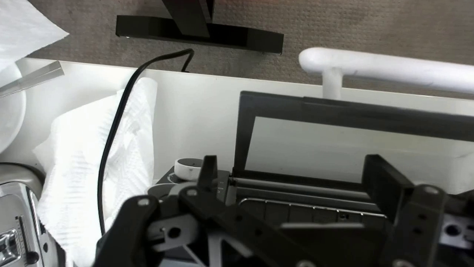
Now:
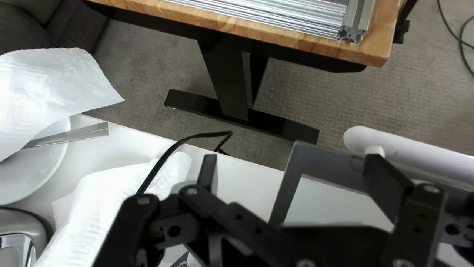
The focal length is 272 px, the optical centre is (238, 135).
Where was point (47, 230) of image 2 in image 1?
[38, 175]
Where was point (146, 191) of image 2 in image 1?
[121, 122]
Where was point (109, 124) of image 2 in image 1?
[61, 62]
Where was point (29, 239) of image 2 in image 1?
[23, 185]
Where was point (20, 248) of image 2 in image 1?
[18, 194]
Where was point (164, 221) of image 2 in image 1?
on the gripper
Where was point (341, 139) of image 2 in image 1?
[306, 40]
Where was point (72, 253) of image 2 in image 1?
[69, 189]
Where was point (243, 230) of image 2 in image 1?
on the gripper
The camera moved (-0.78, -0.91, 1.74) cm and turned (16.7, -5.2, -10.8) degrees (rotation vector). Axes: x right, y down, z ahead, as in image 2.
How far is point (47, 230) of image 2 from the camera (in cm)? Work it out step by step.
Same point in image 1: (38, 175)
Lens distortion: small
Corrected for the turn = (38, 175) rotated by (-16.7, 5.2, 10.8) degrees = (51, 218)
Parallax in y = 218 − 230 = -12 px
Pixels from centre = 218 − 135 = 83 px
Depth = (focal length × move down − pixels from centre × move ahead) / parallax = (272 × (-0.91) − 83 × 1.74) / (-12) = (-247.52 − 144.42) / (-12) = -391.94 / (-12) = 32.7 cm
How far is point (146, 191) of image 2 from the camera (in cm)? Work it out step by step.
Same point in image 1: (121, 122)
Lens distortion: small
Corrected for the turn = (121, 122) rotated by (-16.7, 5.2, 10.8) degrees = (144, 182)
Parallax in y = 182 − 191 = -9 px, too small to triangulate
Estimated depth ≈ 33.8 cm
